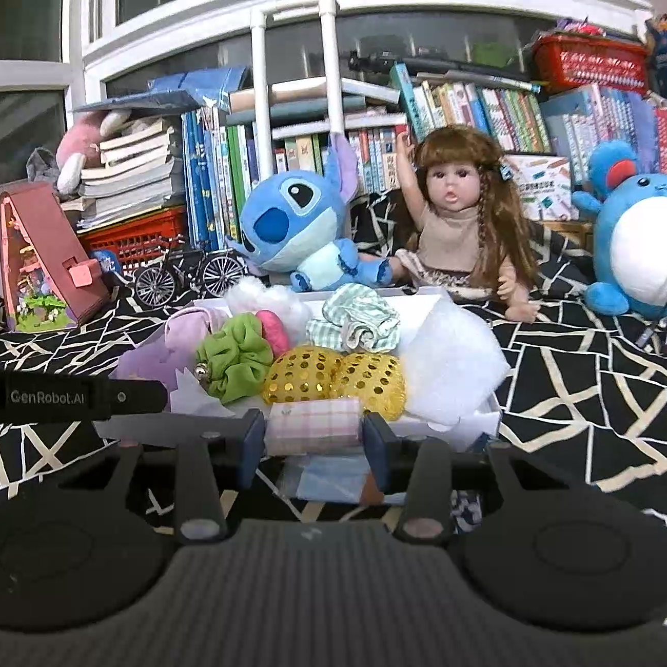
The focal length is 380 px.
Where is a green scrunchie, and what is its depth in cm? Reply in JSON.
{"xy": [236, 353], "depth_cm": 31.0}
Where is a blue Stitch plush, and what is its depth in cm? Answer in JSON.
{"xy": [293, 218], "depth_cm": 44.4}
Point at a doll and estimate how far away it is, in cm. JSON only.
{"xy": [461, 197], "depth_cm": 40.2}
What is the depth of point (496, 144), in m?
0.392
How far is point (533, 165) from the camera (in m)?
0.455
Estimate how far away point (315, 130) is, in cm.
51.6
